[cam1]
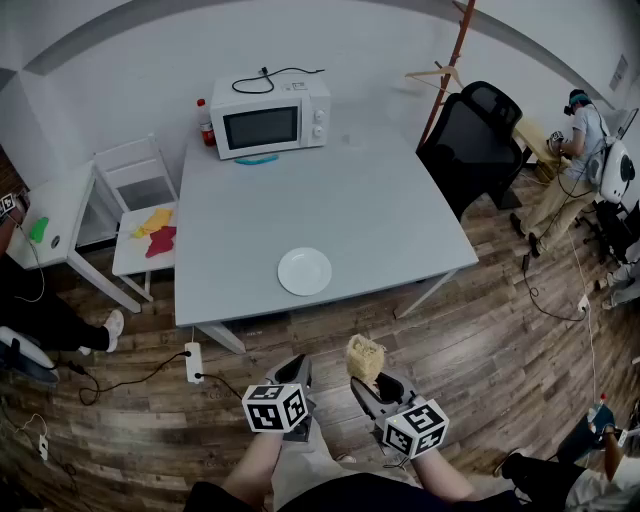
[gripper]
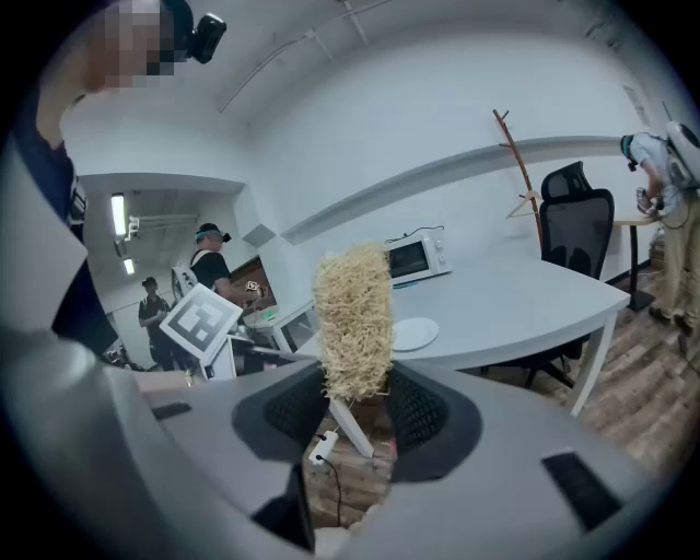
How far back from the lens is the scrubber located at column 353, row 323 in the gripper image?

3.8 in

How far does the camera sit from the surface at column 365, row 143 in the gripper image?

42.8 in

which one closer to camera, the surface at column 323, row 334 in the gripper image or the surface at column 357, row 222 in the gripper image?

The surface at column 323, row 334 in the gripper image

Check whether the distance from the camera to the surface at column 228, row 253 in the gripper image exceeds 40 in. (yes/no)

Yes

